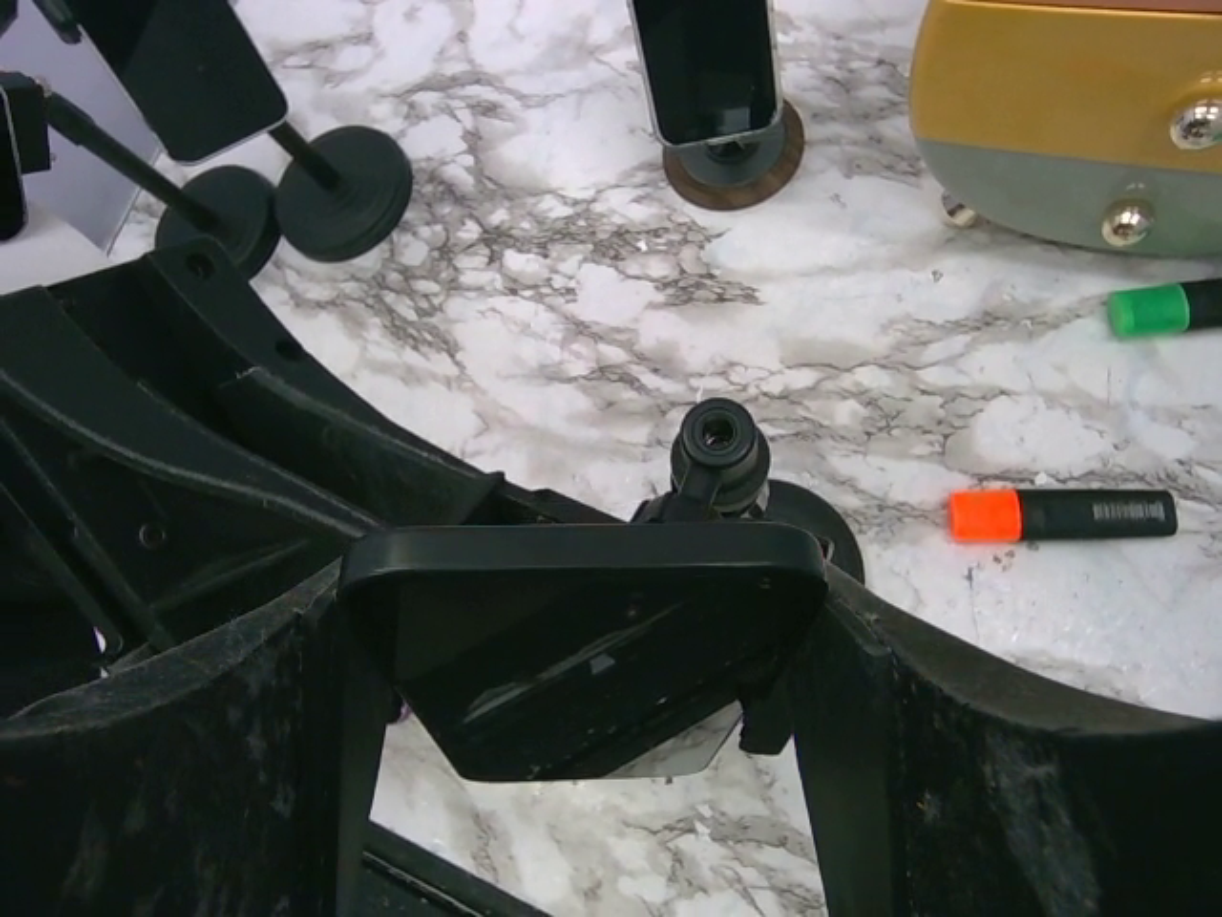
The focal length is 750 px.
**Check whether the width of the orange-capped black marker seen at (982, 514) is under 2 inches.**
Yes

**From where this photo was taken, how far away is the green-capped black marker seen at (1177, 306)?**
It's about 15.4 inches away.

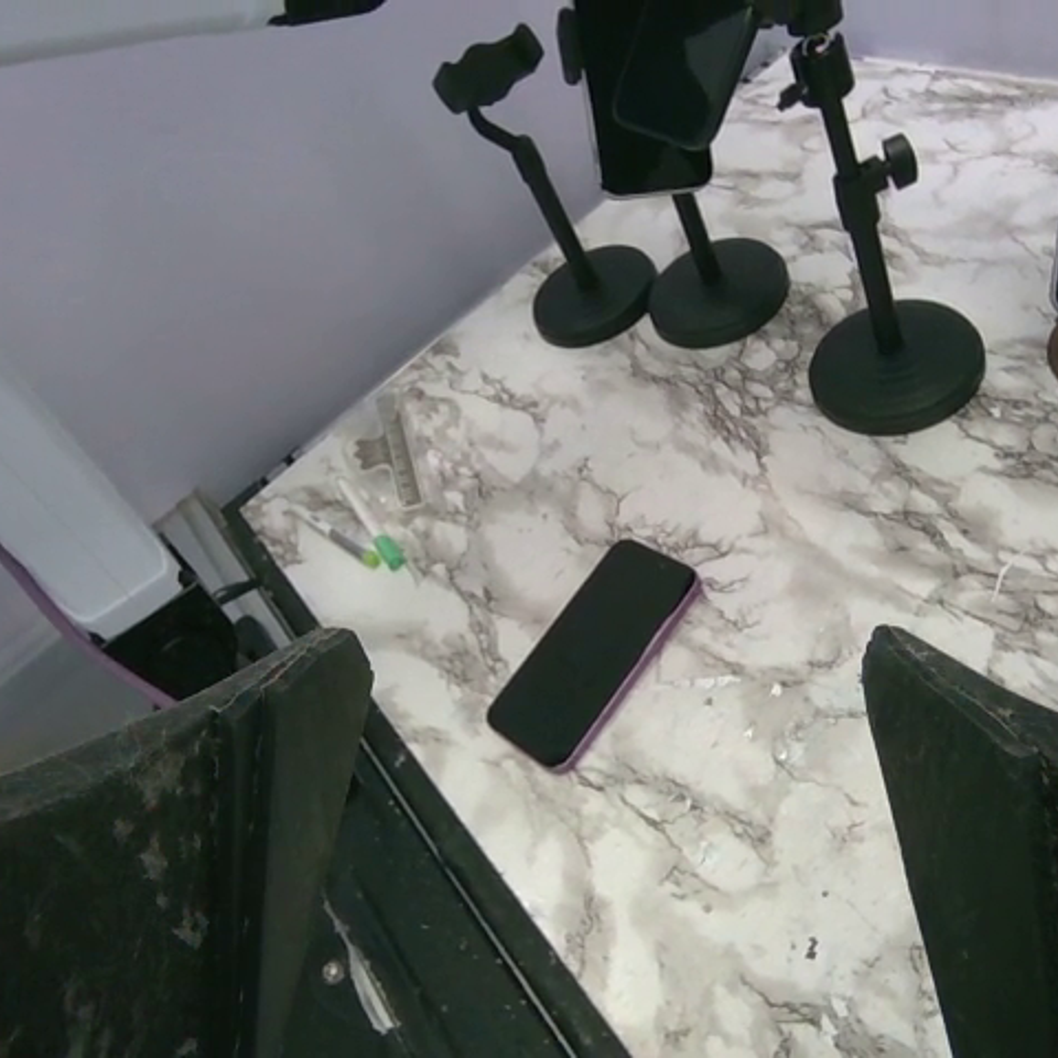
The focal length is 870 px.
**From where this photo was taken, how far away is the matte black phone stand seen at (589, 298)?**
It's about 28.3 inches away.

